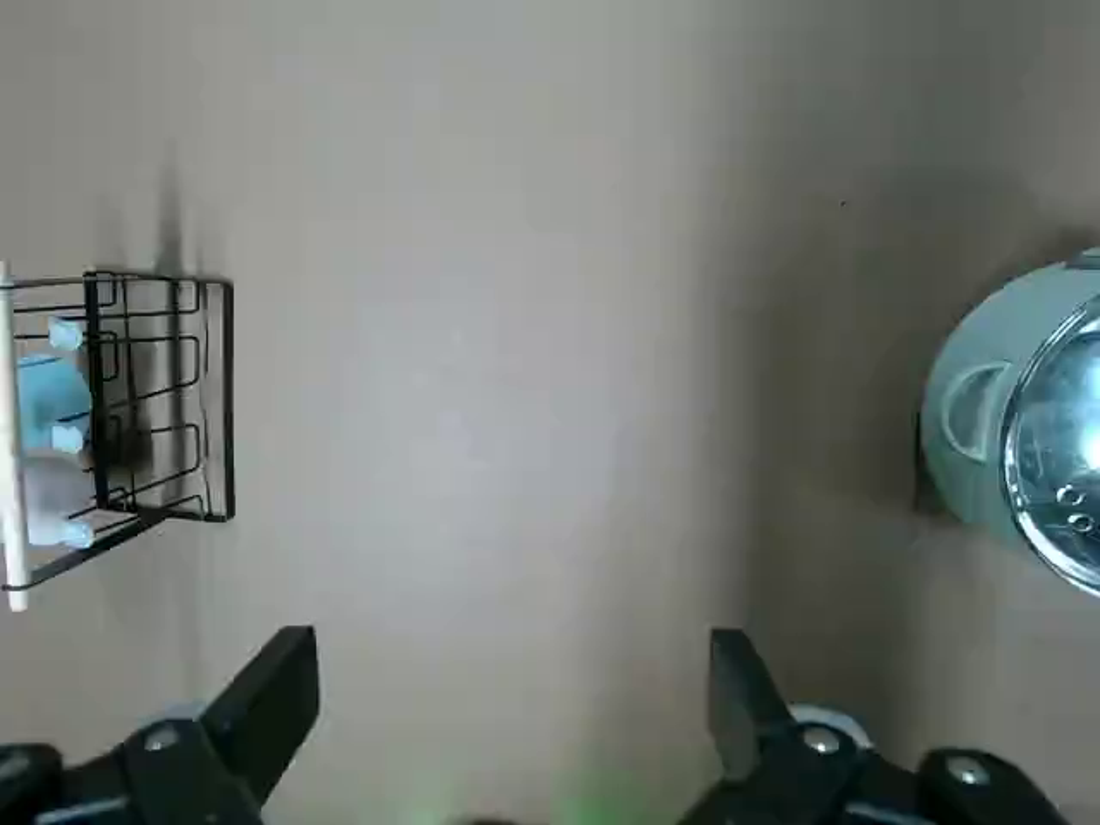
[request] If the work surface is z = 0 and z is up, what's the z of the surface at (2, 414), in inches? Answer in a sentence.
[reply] Its height is 7.6 inches.
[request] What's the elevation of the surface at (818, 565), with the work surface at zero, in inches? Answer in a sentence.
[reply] Its height is 0.0 inches.
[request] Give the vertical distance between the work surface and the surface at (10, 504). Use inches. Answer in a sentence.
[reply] It's 7.3 inches up.
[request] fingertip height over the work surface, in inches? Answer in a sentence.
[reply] The tips are 17.7 inches up.
